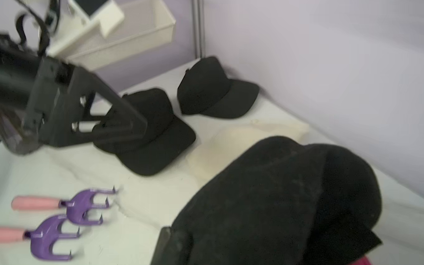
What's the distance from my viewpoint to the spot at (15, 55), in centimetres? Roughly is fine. 16
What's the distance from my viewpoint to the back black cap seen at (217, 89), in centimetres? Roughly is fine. 58
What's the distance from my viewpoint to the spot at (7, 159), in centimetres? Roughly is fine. 46
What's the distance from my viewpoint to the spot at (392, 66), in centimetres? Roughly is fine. 39
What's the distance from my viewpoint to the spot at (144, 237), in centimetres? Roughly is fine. 35
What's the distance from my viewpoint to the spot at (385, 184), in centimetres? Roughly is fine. 43
